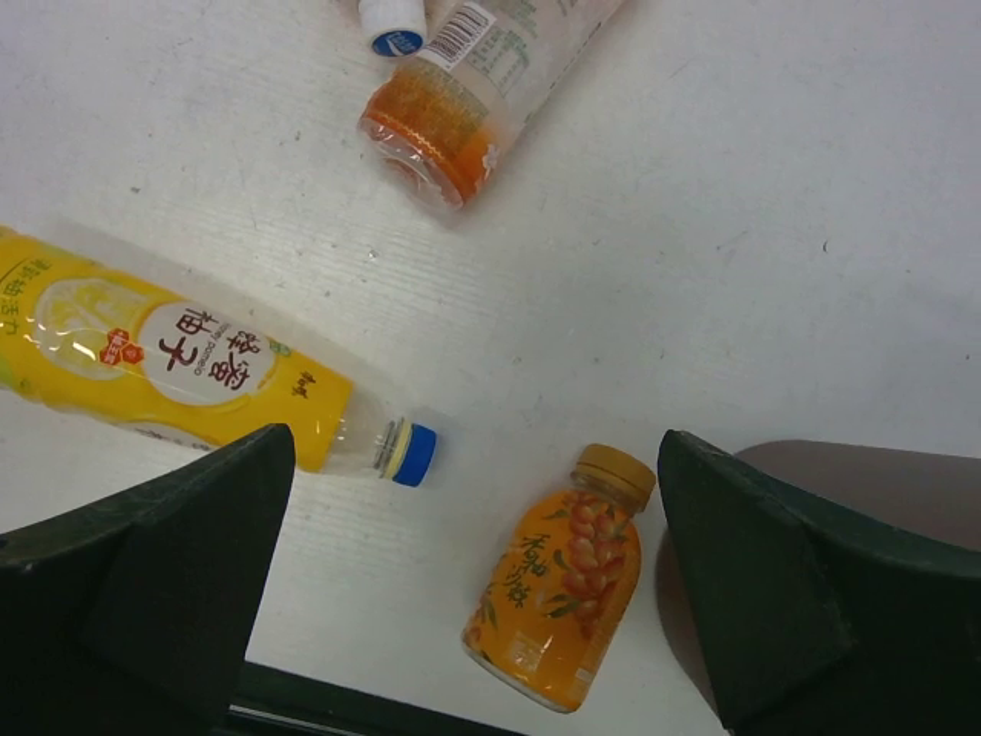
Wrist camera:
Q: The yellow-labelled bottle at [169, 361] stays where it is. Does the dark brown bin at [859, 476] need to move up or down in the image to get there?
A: up
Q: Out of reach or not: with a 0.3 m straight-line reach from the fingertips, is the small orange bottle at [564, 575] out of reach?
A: no
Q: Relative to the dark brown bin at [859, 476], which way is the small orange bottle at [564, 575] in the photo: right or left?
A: left
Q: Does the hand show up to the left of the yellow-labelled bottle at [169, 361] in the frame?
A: no
